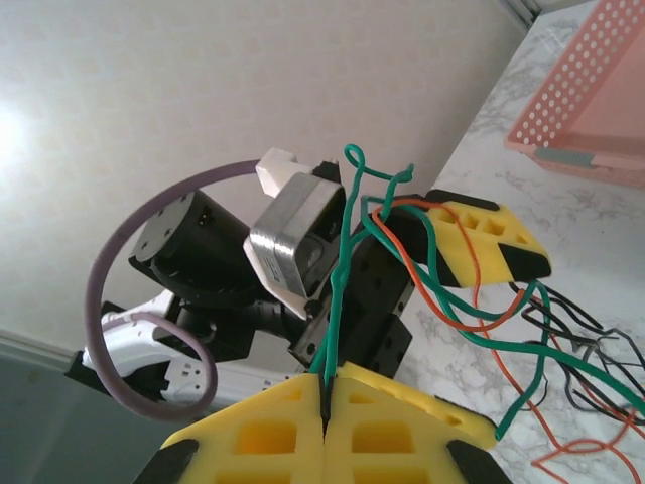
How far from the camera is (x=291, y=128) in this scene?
723mm

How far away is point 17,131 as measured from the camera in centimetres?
59.0

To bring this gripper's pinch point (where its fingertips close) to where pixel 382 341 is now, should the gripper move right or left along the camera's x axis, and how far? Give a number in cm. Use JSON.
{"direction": "right", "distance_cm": 3.2}

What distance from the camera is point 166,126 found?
0.65 meters

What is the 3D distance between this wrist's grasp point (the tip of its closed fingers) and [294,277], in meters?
0.09

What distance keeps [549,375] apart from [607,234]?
0.18m

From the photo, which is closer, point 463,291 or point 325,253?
point 325,253

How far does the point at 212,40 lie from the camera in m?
0.64

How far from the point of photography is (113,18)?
587 millimetres

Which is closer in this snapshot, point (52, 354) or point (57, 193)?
point (57, 193)

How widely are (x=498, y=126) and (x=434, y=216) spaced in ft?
1.89

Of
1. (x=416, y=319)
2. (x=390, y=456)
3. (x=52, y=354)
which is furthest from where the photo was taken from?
(x=52, y=354)

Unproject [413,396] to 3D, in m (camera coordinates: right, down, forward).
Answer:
(0.036, 0.060, 0.156)

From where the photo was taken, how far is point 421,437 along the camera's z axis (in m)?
0.07

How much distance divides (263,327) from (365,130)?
58.0 cm

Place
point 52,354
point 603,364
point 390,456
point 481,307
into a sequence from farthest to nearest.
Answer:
point 52,354 → point 481,307 → point 603,364 → point 390,456

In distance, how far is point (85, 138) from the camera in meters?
0.62

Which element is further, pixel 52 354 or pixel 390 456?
pixel 52 354

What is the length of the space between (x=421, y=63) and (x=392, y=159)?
0.19m

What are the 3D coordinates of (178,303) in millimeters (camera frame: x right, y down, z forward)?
(-127, 51, 349)

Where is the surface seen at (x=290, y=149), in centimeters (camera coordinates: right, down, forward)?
(-5.9, -17.6, 73.4)

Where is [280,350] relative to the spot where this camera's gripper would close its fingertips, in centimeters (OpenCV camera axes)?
(-9.0, 19.0, 75.9)

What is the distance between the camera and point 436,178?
85.7 centimetres

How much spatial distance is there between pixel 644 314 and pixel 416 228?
12.70 inches

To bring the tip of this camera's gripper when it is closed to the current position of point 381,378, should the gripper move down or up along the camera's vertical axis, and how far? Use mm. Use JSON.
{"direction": "down", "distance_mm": 20}

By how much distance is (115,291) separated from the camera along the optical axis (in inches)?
28.06

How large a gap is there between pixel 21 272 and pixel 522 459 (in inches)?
30.21
